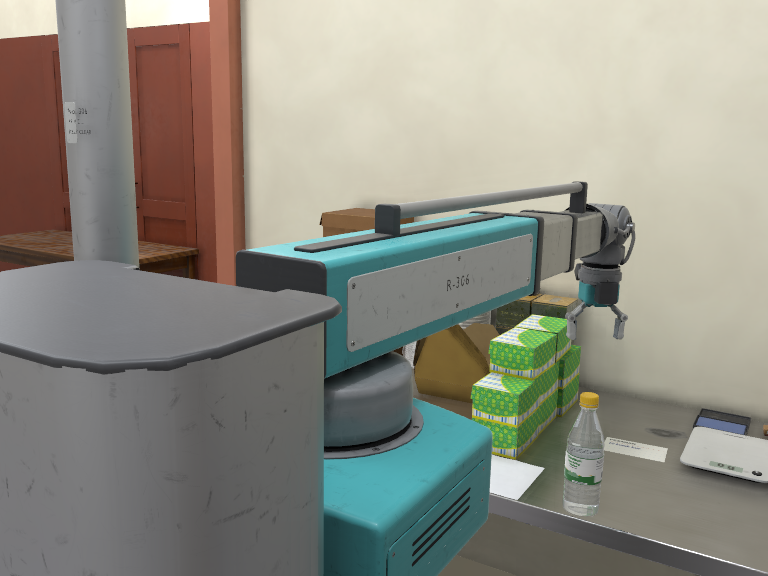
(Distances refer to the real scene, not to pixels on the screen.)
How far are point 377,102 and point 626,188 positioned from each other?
756 millimetres

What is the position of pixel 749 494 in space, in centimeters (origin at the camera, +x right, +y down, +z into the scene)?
(68.9, 38.9, 135.9)

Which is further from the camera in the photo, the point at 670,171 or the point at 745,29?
the point at 670,171

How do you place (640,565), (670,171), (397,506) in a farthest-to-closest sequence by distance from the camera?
1. (640,565)
2. (670,171)
3. (397,506)

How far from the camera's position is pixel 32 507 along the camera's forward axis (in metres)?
0.34

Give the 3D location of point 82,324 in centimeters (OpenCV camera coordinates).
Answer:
(-15.1, 1.8, 36.0)

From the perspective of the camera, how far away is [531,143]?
6.194 ft

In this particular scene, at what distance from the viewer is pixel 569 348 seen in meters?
1.76

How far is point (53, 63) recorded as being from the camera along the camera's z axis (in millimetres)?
4408

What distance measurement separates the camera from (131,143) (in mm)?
600

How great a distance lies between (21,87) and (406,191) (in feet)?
11.81

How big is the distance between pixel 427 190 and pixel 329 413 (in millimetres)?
1557

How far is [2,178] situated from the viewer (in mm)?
4880

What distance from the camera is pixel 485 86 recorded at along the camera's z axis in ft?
6.32

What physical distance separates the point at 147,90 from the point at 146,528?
4105mm

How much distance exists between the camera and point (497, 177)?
1.95m

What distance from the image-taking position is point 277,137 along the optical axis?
2.31 m

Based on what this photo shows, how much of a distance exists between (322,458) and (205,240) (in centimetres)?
372.5

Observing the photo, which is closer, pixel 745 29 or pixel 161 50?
pixel 745 29

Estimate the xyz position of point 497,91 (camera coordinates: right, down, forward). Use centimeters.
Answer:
(30.1, -52.1, 191.1)

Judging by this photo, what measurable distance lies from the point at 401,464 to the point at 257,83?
197.4 centimetres

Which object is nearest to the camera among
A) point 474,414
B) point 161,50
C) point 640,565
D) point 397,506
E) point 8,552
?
point 8,552

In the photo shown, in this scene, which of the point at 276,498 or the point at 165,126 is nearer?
the point at 276,498
